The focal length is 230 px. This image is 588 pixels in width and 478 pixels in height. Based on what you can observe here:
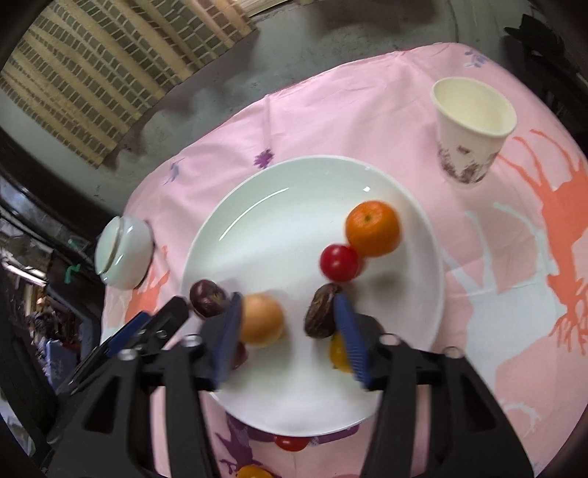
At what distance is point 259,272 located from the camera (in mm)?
227

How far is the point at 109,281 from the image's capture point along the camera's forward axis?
29.9cm

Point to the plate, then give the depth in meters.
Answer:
(287,206), 0.235 meters

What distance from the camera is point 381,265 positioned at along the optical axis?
0.176 meters

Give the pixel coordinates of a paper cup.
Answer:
(472, 129)

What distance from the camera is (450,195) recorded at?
16.6cm

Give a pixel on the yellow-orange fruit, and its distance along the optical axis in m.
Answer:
(261, 319), 0.170 m

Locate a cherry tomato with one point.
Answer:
(290, 442)

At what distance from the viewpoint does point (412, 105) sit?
0.690 feet

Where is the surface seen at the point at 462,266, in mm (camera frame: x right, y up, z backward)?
(138, -21, -144)

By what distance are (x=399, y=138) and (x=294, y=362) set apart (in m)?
0.247

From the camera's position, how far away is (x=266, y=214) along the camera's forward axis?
0.797 feet

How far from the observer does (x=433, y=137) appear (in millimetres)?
189

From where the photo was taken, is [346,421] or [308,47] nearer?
[346,421]

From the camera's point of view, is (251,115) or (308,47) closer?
(251,115)

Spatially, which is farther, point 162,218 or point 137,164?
point 137,164

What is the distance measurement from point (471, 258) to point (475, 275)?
1.5 centimetres

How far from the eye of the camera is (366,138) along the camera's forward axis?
226mm

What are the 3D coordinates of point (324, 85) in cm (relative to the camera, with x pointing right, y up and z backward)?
(5.2, 24.0, -29.0)

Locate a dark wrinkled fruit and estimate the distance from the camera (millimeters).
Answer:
[320, 316], 146 millimeters

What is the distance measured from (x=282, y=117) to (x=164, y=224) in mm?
262

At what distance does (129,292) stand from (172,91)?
0.736 meters
